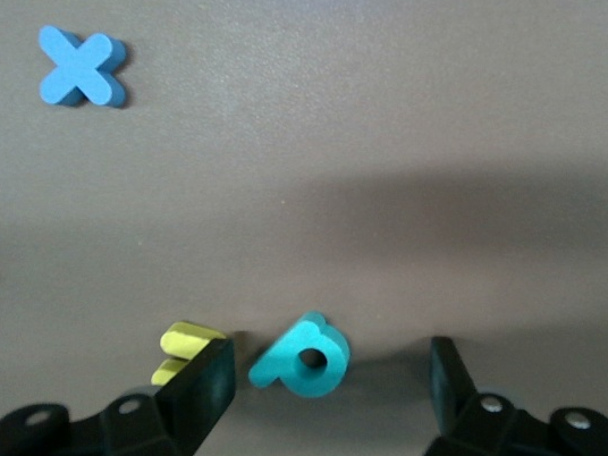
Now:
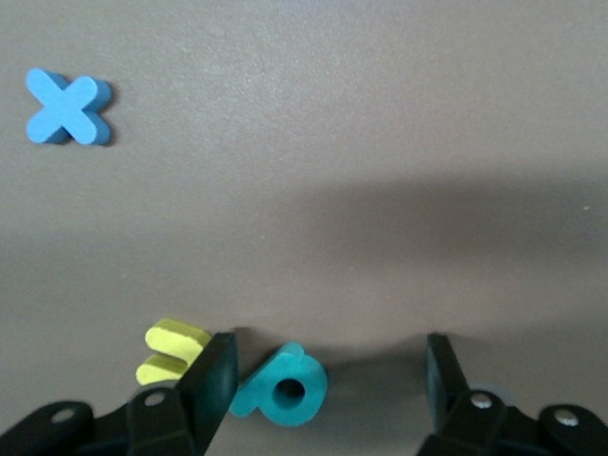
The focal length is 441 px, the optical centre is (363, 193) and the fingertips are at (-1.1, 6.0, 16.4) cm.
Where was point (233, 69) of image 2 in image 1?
[252, 27]
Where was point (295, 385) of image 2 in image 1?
[317, 355]
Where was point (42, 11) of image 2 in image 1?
out of view
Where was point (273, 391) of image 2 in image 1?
[295, 361]
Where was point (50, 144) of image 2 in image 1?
[64, 106]
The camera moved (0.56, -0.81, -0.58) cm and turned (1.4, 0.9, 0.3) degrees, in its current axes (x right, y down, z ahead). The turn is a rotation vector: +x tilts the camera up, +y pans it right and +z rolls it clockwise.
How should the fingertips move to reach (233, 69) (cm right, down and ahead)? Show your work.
Same point in image 1: (252, 27)
Lens distortion: small
With the camera's turn undone = (252, 27) rotated by (-1.4, -0.9, -0.3) degrees = (245, 39)
Shift in y = 39 − 69 = -30 px
Pixels from centre = 39 − 193 = -154 px
Depth = (focal length × move down − pixels from centre × move ahead) ÷ shift = (441 × (-0.81) − (-154) × (-0.58)) ÷ (-30) = (-357.21 − 89.32) ÷ (-30) = -446.53 ÷ (-30) = 14.9 cm
Right of the camera = (x − centre x) × depth ÷ focal length = (233 − 363) × 14.9 ÷ 441 = -4.4 cm
Down from the camera = (y − centre y) × depth ÷ focal length = (69 − 193) × 14.9 ÷ 441 = -4.2 cm
Offset = (right, down, depth) − fingertips = (-4.4, -4.2, 14.9) − (-1.1, 6.0, 16.4) = (-3.3, -10.2, -1.5) cm
Would the fingertips close on that exact spot? no
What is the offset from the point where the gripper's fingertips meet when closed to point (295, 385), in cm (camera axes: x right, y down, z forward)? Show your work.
Same point in image 1: (317, 355)
Lens distortion: small
With the camera's turn undone = (317, 355) rotated by (-1.4, -0.9, -0.3) degrees = (310, 368)
Shift in y = 368 − 385 = -17 px
Pixels from centre = 368 − 193 = 175 px
Depth = (focal length × move down − pixels from centre × move ahead) ÷ shift = (441 × (-0.81) − 175 × (-0.58)) ÷ (-17) = (-357.21 − (-101.5)) ÷ (-17) = -255.71 ÷ (-17) = 15.0 cm
Right of the camera = (x − centre x) × depth ÷ focal length = (295 − 363) × 15.0 ÷ 441 = -2.3 cm
Down from the camera = (y − centre y) × depth ÷ focal length = (385 − 193) × 15.0 ÷ 441 = 6.5 cm
Offset = (right, down, depth) − fingertips = (-2.3, 6.5, 15.0) − (-1.1, 6.0, 16.4) = (-1.2, 0.5, -1.4) cm
Would the fingertips close on that exact spot? yes
